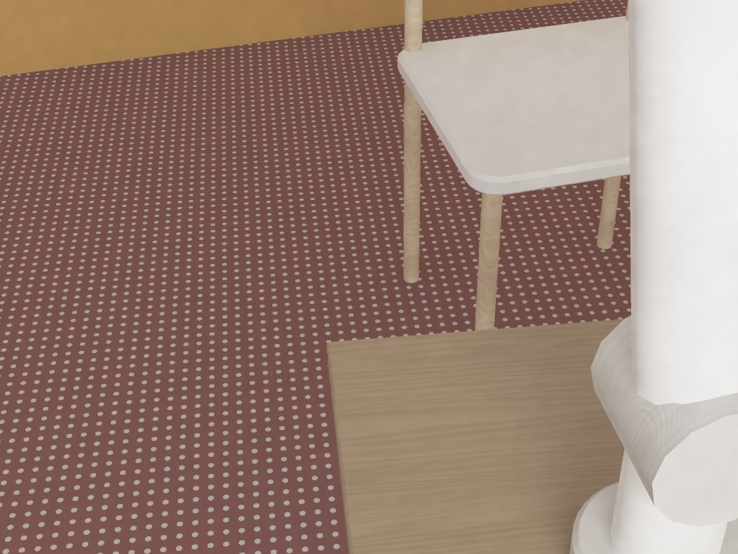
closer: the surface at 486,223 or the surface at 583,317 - The surface at 486,223
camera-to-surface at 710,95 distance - 0.55 m
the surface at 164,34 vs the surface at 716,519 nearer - The surface at 716,519
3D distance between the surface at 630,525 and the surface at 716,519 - 0.07 m
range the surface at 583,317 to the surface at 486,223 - 0.51 m
